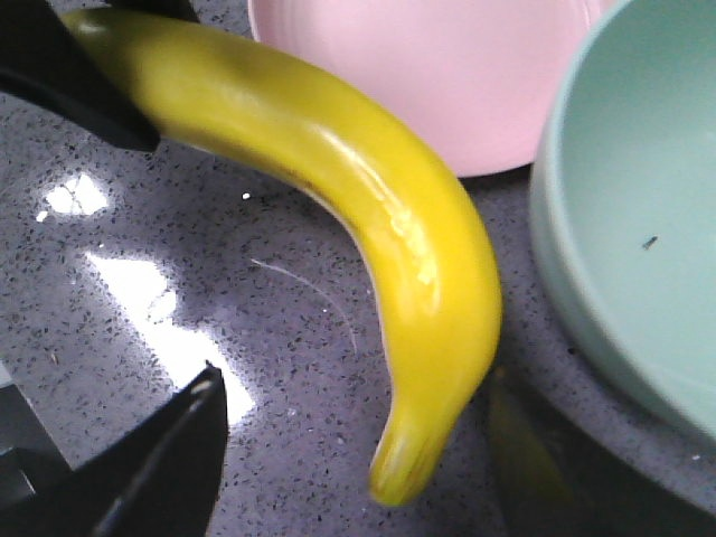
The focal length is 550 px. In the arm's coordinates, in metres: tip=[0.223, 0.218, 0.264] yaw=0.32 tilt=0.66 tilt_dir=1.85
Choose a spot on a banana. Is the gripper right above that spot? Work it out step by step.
Banana: pixel (222, 94)
Going straight down, the gripper lands at: (355, 415)
Error right in the picture: about -0.039 m
Error up in the picture: about 0.092 m
Picture right, in the arm's axes = (cos(yaw), sin(yaw)) = (cos(0.32), sin(0.32)) = (0.949, 0.315)
Picture up, in the arm's axes = (-sin(yaw), cos(yaw)) = (-0.315, 0.949)
Move = error right * picture right + error up * picture up = -0.039 * (0.949, 0.315) + 0.092 * (-0.315, 0.949) = (-0.066, 0.075) m
Goal = tip + move = (0.223, 0.218) + (-0.066, 0.075) = (0.157, 0.293) m
Distance to move = sqrt((-0.066)^2 + 0.075^2) = 0.100 m
Lined up (within 0.02 m)? 0.100 >= 0.02, so no
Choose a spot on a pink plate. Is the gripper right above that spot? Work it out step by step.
Pink plate: pixel (468, 72)
Going straight down, the gripper lands at: (355, 415)
Error right in the picture: about 0.065 m
Error up in the picture: about 0.175 m
Picture right, in the arm's axes = (cos(yaw), sin(yaw)) = (cos(0.32), sin(0.32)) = (0.949, 0.315)
Picture up, in the arm's axes = (-sin(yaw), cos(yaw)) = (-0.315, 0.949)
Move = error right * picture right + error up * picture up = 0.065 * (0.949, 0.315) + 0.175 * (-0.315, 0.949) = (0.007, 0.187) m
Goal = tip + move = (0.223, 0.218) + (0.007, 0.187) = (0.230, 0.405) m
Distance to move = sqrt(0.007^2 + 0.187^2) = 0.187 m
Lined up (within 0.02 m)? 0.187 >= 0.02, so no
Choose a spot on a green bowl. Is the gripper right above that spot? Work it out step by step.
Green bowl: pixel (622, 196)
Going straight down, the gripper lands at: (355, 415)
Error right in the picture: about 0.133 m
Error up in the picture: about 0.098 m
Picture right, in the arm's axes = (cos(yaw), sin(yaw)) = (cos(0.32), sin(0.32)) = (0.949, 0.315)
Picture up, in the arm's axes = (-sin(yaw), cos(yaw)) = (-0.315, 0.949)
Move = error right * picture right + error up * picture up = 0.133 * (0.949, 0.315) + 0.098 * (-0.315, 0.949) = (0.095, 0.135) m
Goal = tip + move = (0.223, 0.218) + (0.095, 0.135) = (0.318, 0.353) m
Distance to move = sqrt(0.095^2 + 0.135^2) = 0.165 m
Lined up (within 0.02 m)? 0.165 >= 0.02, so no
